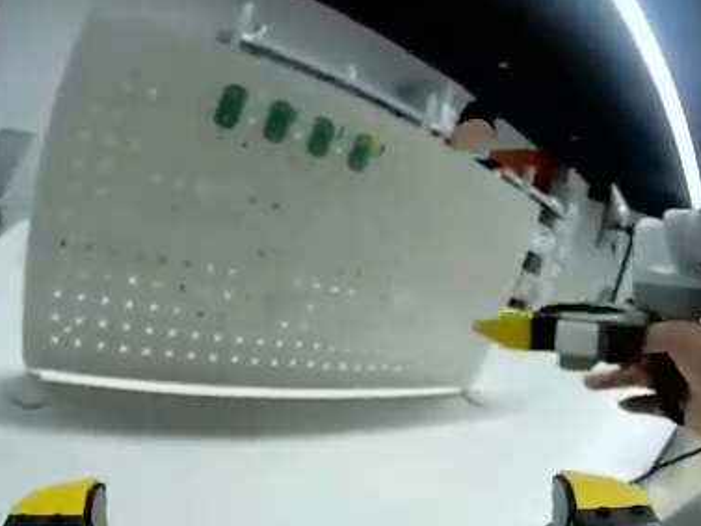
Let me know the depth of the spot at 173,201. Reply in plain English. Answer: The camera is 0.350 m from the spot at 173,201.
What's the distance from my viewpoint to the spot at 595,510? Reply in plain English. Answer: Estimated at 0.071 m.
As seen in the photo, which lies farther from the camera: the spot at 549,157 or the spot at 601,447? Reply in plain English. Answer: My answer is the spot at 549,157.
